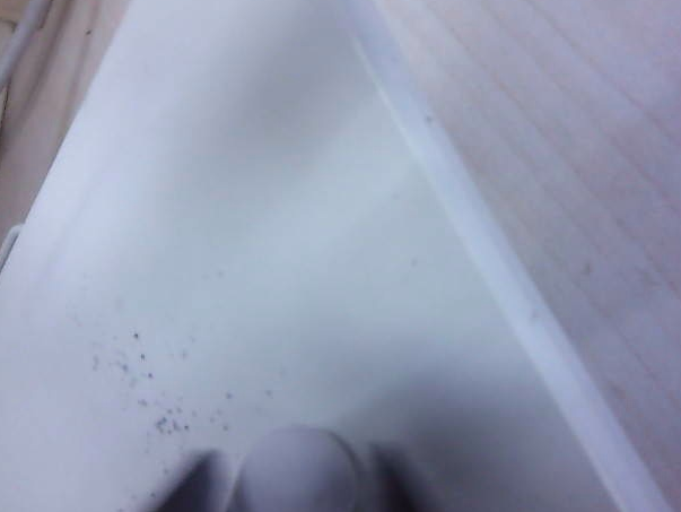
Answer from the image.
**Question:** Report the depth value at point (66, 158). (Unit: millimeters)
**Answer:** I'd say 175 millimetres.

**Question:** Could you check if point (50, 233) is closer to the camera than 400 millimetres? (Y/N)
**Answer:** Y

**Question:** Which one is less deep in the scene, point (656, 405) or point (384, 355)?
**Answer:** That would be point (384, 355).

